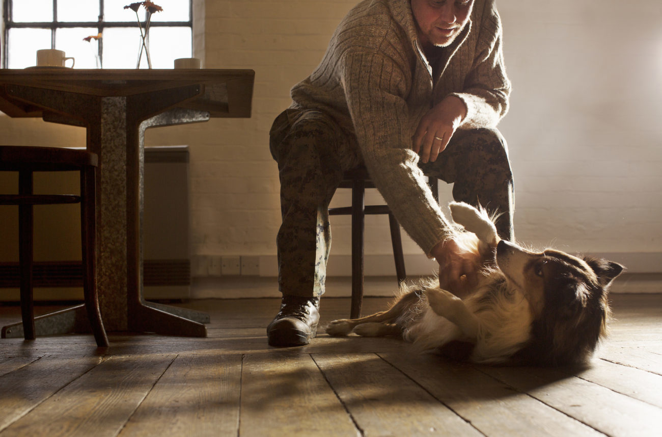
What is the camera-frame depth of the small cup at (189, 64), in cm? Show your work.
Opposite edges: (173, 63), (200, 63)
Actual span across the line of sight ≈ 9.8 cm
Apparent span = 200 - 173 = 27 px
Focal length ≈ 530 px
Distance from the camera = focal length × actual span / apparent span = 530 × 9.8 / 27 = 192.4 cm
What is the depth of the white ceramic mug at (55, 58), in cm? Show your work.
Opposite edges: (36, 57), (74, 59)
Actual span across the line of sight ≈ 13.8 cm
Apparent span = √((74 - 36)² + (59 - 57)²) = 38 px
Distance from the camera = focal length × actual span / apparent span = 530 × 13.8 / 38 = 192.5 cm
